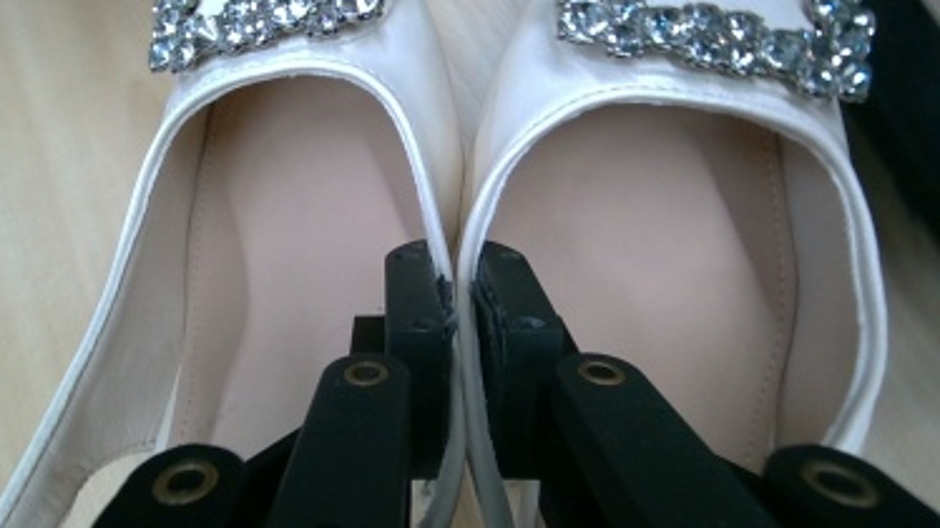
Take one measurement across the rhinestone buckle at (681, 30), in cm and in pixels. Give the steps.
True span ≈ 5.8 cm
Endpoints: (559, 30), (873, 30)
Span in pixels = 873 - 559 = 314 px
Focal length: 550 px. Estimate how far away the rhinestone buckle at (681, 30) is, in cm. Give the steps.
Distance = focal length · true span / span in pixels = 550 · 5.8 / 314 = 10.2 cm
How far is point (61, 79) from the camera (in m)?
0.230
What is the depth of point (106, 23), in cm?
23.0
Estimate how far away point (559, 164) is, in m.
0.166
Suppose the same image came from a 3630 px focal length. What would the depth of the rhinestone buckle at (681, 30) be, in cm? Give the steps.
Distance = focal length · true span / span in pixels = 3630 · 5.8 / 314 = 67.1 cm
